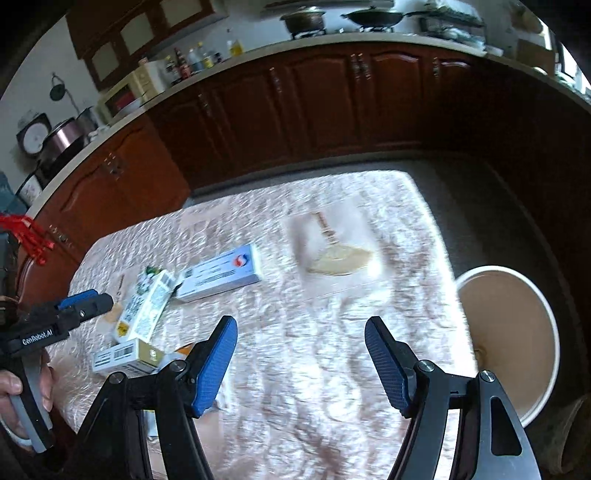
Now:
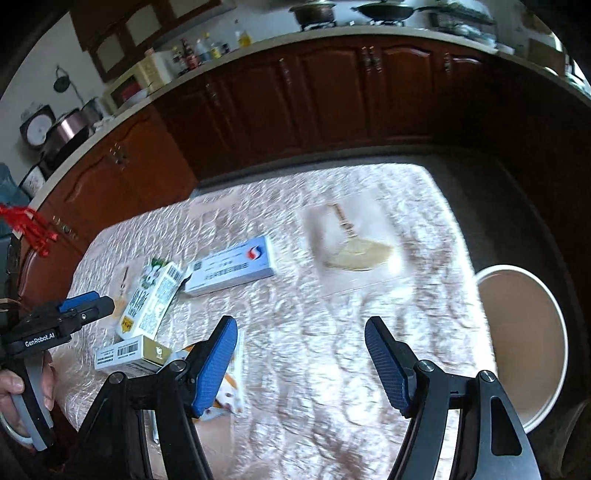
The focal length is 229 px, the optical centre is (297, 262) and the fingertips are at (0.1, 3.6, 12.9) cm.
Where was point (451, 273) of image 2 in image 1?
[428, 275]
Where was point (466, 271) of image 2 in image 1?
[445, 273]
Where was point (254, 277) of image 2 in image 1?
[240, 283]
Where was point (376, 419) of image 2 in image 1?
[355, 415]
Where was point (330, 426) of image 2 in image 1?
[311, 422]
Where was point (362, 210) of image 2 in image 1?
[344, 217]
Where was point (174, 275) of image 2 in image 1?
[167, 282]
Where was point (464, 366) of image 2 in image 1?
[442, 365]
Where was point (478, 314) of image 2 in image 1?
[456, 313]
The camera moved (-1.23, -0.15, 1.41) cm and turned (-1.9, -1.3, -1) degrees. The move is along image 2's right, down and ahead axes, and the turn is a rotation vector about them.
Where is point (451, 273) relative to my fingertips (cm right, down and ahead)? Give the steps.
In image 1: (428, 275)
Lens distortion: too large to triangulate
Depth: about 18.2 cm
Right of the camera: about 14.6 cm
Down from the camera: about 1.0 cm
Offset = (right, down, depth) - fingertips = (14.6, 1.0, 18.2) - (0.1, 3.6, 12.9) = (14.5, -2.6, 5.3) cm
Would closing now pinch that exact spot? no
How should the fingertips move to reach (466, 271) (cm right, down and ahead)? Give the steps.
In image 1: (445, 273)
Lens distortion: too large to triangulate
Depth: about 17.6 cm
Right of the camera: about 16.2 cm
Down from the camera: about 0.8 cm
Offset = (right, down, depth) - fingertips = (16.2, 0.8, 17.6) - (0.1, 3.6, 12.9) = (16.1, -2.8, 4.7) cm
Would closing now pinch that exact spot? no
